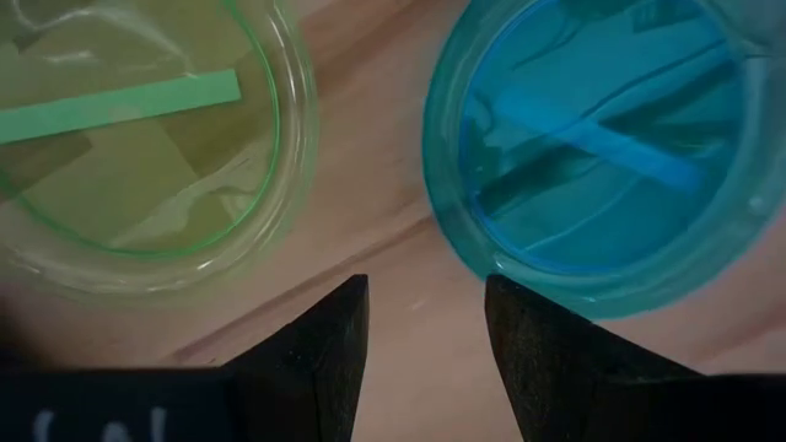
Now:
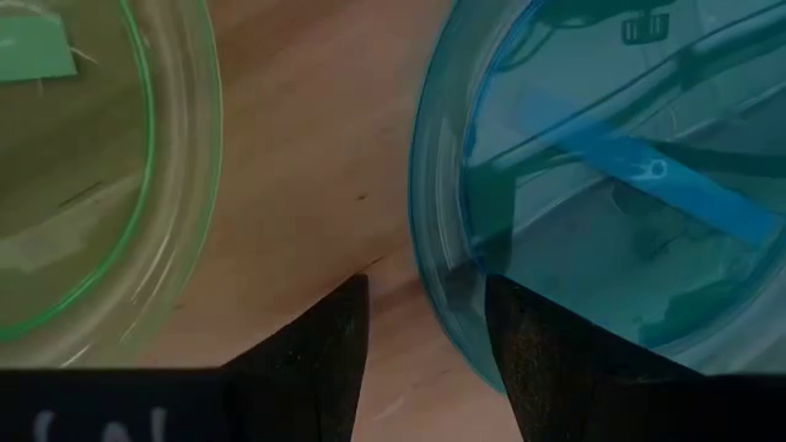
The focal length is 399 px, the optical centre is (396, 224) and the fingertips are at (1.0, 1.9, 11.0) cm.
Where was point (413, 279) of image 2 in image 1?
[430, 215]
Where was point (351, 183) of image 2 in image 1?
[391, 153]
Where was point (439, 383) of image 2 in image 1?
[449, 287]
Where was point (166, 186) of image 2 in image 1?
[285, 160]
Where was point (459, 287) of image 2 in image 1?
[460, 221]
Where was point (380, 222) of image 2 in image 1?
[407, 177]
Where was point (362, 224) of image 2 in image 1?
[397, 180]
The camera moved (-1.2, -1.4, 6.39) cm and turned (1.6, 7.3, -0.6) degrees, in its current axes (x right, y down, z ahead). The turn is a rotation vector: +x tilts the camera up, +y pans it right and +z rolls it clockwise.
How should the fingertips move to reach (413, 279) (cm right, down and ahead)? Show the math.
Match in image 1: (430, 215)
Lens distortion: small
Without the rotation = (430, 215) rotated by (-1.6, -7.3, 0.6) degrees = (379, 226)
Parallax in y = 226 - 279 = -53 px
Pixels from centre = 226 - 224 = 2 px
Depth = (focal length * move down - pixels from centre * move ahead) / parallax = (399 * (-1.4) - 2 * 6.39) / (-53) = (-558.6 - 12.78) / (-53) = -571.38 / (-53) = 10.8 cm
Right of the camera = (x - centre x) * depth / focal length = (413 - 396) * 10.8 / 399 = 0.5 cm
Down from the camera = (y - centre y) * depth / focal length = (279 - 224) * 10.8 / 399 = 1.5 cm
Offset = (right, down, depth) - fingertips = (0.5, 1.5, 10.8) - (1.0, 1.9, 11.0) = (-0.5, -0.4, -0.2) cm
Between the fingers? yes
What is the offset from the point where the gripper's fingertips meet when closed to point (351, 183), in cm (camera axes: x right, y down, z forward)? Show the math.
Match in image 1: (391, 153)
Lens distortion: small
Without the rotation = (391, 153) rotated by (-1.6, -7.3, 0.6) degrees = (341, 164)
Parallax in y = 164 - 183 = -19 px
Pixels from centre = 164 - 224 = -60 px
Depth = (focal length * move down - pixels from centre * move ahead) / parallax = (399 * (-1.4) - (-60) * 6.39) / (-19) = (-558.6 - (-383.4)) / (-19) = -175.2 / (-19) = 9.2 cm
Right of the camera = (x - centre x) * depth / focal length = (351 - 396) * 9.2 / 399 = -1.0 cm
Down from the camera = (y - centre y) * depth / focal length = (183 - 224) * 9.2 / 399 = -0.9 cm
Offset = (right, down, depth) - fingertips = (-1.0, -0.9, 9.2) - (1.0, 1.9, 11.0) = (-2.0, -2.8, -1.8) cm
Between the fingers? no
